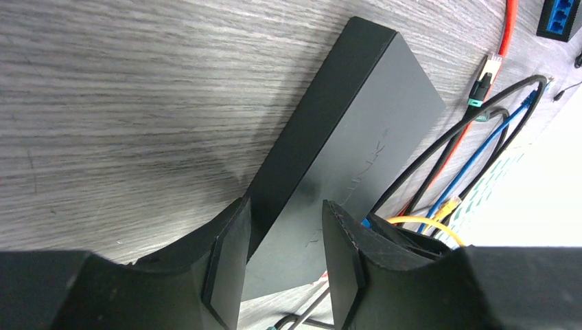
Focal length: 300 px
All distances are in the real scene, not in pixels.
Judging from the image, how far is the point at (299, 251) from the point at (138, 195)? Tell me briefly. approx 94mm
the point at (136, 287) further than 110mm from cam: no
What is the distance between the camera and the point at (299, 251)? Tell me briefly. Close to 172mm.
